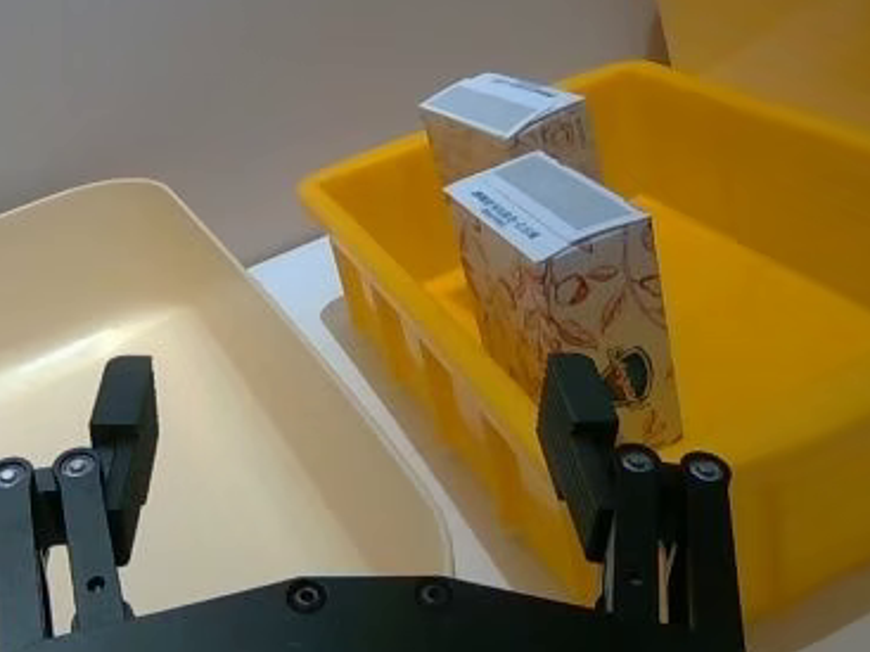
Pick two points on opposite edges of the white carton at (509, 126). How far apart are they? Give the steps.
Physical span: about 6.4 cm
Opposite edges: (428, 130), (589, 123)
Span in pixels = sqrt((589 - 428)^2 + (130 - 123)^2) = 161 px
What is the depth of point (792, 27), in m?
0.432
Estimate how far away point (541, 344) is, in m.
0.263
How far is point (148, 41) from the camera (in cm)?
45.9
